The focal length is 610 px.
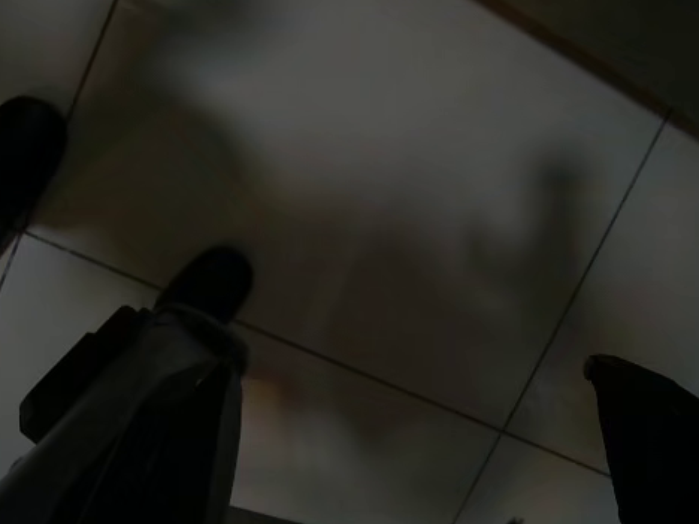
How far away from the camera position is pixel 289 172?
1.985 feet

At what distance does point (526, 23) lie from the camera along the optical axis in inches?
24.41

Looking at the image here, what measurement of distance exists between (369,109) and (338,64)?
0.170 ft

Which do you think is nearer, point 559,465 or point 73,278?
point 73,278

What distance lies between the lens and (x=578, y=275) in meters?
0.680

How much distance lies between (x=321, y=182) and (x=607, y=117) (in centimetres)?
31.7

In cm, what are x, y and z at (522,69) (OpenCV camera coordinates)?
(17.7, -19.8, 63.0)

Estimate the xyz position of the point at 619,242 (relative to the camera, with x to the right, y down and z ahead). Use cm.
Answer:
(30.3, -2.2, 68.2)

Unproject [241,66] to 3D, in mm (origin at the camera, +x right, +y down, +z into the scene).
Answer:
(-102, -184, 582)

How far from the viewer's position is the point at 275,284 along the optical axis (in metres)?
0.620

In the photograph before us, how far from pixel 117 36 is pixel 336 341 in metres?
0.358

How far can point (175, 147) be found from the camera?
1.911 ft

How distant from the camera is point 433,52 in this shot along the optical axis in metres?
0.612

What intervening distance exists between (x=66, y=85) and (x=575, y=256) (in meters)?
0.543

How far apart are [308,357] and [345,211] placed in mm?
159

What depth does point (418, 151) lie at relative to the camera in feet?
2.049

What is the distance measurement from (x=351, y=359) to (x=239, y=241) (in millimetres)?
172

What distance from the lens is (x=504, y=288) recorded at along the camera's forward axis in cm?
66.7

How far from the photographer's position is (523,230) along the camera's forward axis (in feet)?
2.163

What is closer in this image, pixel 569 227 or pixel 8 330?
pixel 8 330
